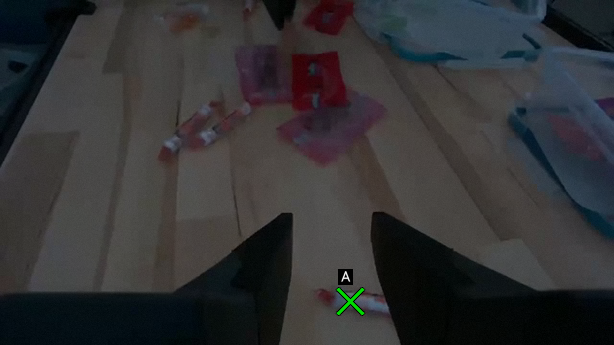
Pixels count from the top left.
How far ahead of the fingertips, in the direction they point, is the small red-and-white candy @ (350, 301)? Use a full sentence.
For the fingertips to be even with the small red-and-white candy @ (350, 301), the arm must advance 0.063 m.
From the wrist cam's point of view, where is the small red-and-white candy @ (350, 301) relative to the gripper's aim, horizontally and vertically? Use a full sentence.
For a straight-on approach to the small red-and-white candy @ (350, 301), shift the end effector 0.018 m right and 0.092 m down.
